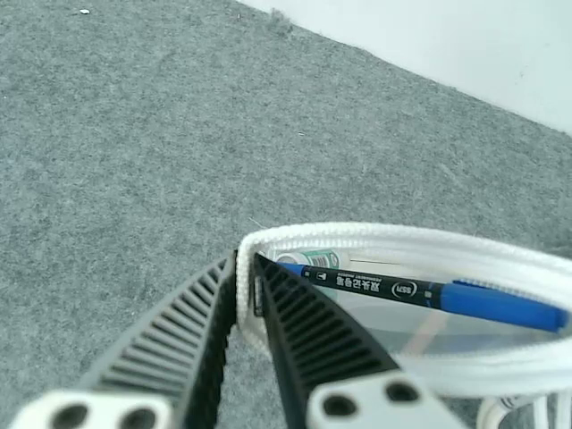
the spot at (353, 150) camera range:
450 millimetres
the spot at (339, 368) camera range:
85 millimetres
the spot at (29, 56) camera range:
433 millimetres
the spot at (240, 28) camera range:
493 millimetres
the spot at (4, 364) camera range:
285 millimetres
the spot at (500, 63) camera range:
478 millimetres
